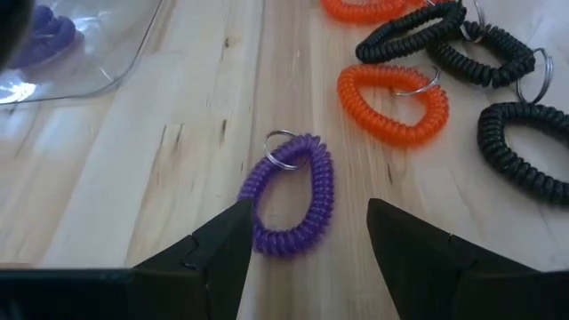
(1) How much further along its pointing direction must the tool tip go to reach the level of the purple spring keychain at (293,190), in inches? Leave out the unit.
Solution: 1.1
